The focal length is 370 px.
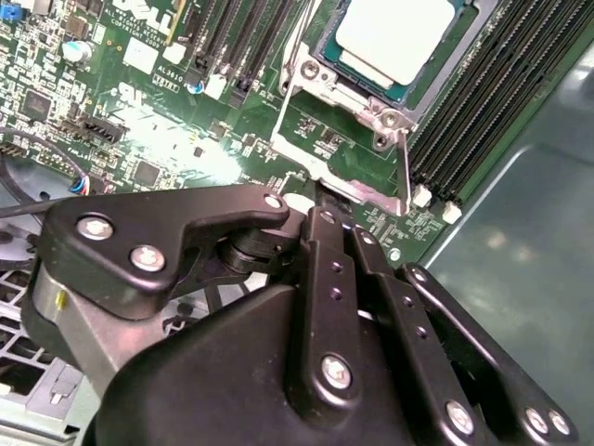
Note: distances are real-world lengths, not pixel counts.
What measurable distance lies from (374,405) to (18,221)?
0.769 feet

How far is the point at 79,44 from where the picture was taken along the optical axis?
162 mm

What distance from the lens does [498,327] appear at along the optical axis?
6.26 inches

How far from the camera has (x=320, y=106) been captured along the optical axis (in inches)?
7.22

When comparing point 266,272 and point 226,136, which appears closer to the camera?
point 266,272

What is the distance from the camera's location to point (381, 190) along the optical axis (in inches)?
8.07

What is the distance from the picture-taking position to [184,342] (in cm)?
6.3

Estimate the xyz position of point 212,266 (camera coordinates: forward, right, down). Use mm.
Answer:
(106, -24, 13)

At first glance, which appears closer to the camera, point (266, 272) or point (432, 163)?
point (266, 272)

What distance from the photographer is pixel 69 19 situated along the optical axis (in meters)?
0.158

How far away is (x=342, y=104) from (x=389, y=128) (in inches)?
1.08

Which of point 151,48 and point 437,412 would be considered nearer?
point 437,412

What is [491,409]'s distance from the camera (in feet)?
0.281

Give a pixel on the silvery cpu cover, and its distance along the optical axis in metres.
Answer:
(376, 111), 0.181 metres

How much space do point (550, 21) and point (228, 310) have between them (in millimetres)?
198

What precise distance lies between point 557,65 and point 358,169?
109 millimetres

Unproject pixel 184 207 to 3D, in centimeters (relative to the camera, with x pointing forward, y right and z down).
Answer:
(9.0, -2.7, -0.3)

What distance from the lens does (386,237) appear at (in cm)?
21.8

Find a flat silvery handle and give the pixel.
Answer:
[361, 190]
